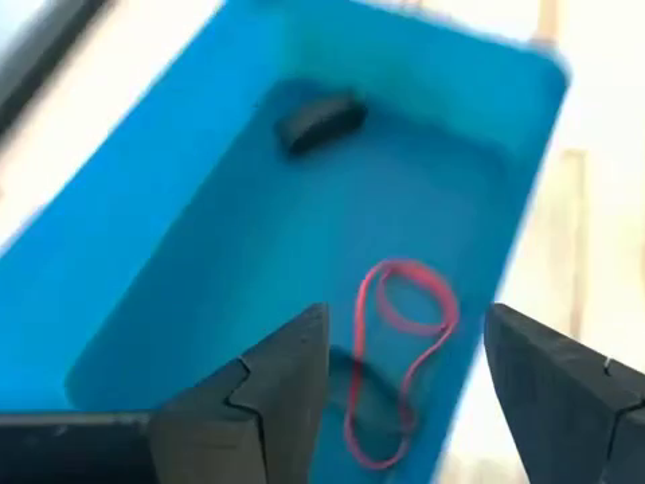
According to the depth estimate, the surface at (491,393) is 20.1 centimetres from the camera.
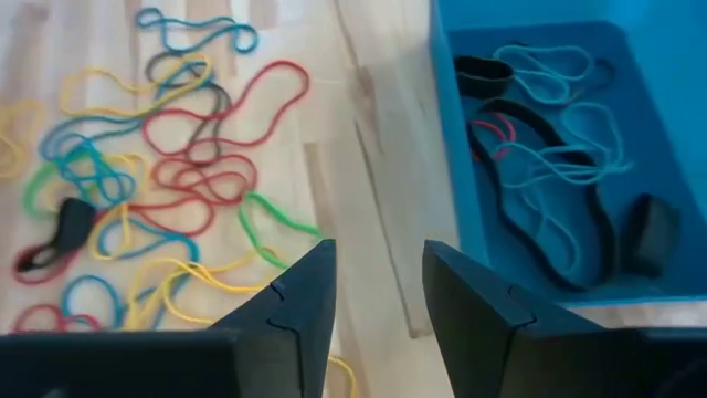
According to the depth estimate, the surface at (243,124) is 29.0 centimetres from the camera.
